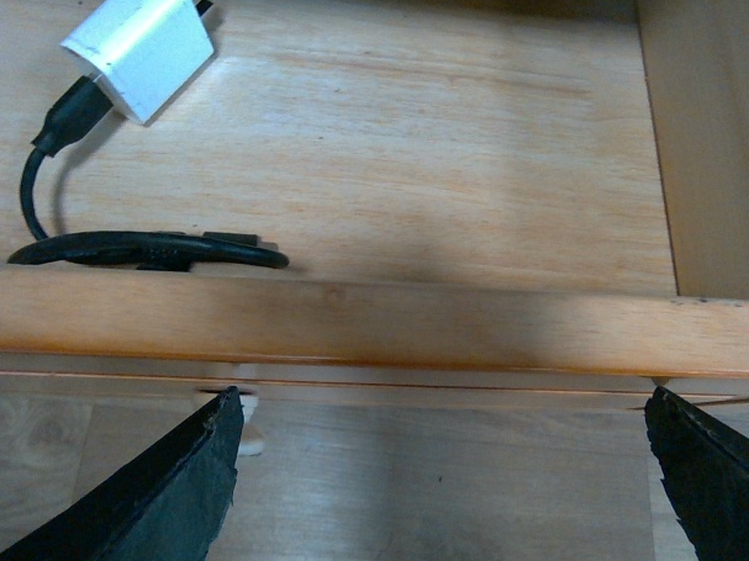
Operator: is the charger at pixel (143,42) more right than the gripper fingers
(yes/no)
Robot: No.
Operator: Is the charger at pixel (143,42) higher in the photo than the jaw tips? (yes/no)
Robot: Yes.
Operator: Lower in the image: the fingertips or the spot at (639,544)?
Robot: The spot at (639,544).
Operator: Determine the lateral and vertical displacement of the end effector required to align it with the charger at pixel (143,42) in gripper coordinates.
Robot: Left 107 mm and up 58 mm.
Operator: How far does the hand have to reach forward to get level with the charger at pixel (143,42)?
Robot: Roughly 137 mm.
